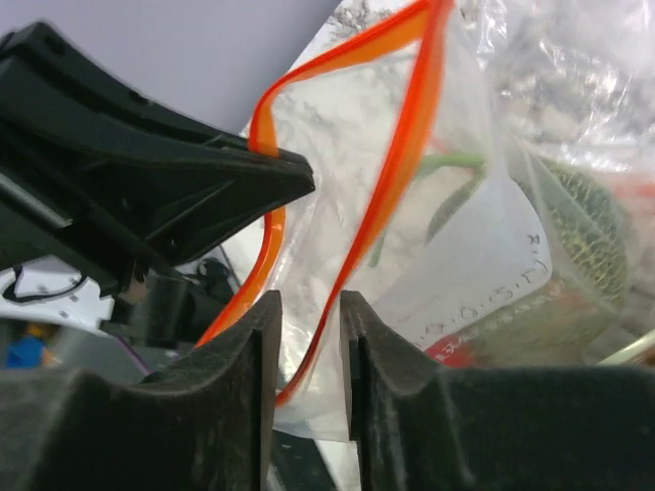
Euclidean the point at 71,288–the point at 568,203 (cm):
46.1
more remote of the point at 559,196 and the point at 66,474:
point at 559,196
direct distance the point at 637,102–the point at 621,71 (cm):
3.3
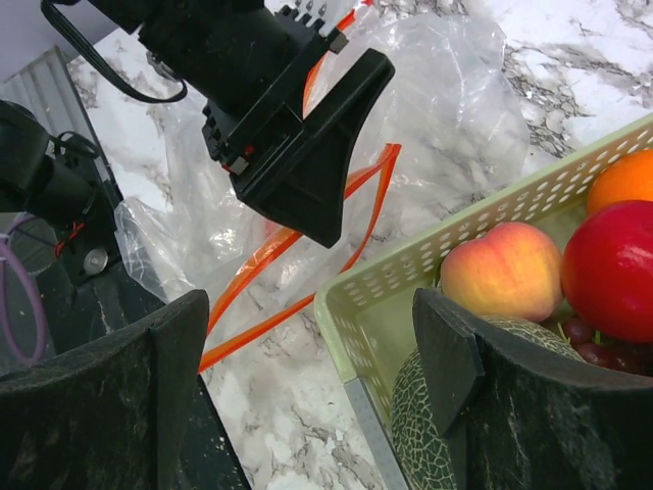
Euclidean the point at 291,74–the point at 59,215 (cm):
36.1
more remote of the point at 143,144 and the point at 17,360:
point at 143,144
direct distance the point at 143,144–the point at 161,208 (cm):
9.7
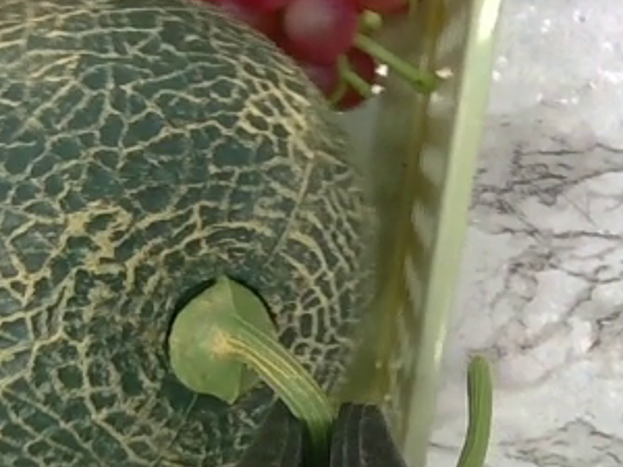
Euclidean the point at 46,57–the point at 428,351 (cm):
9.3
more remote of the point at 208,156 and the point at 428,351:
point at 428,351
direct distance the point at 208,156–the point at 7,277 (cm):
3.8
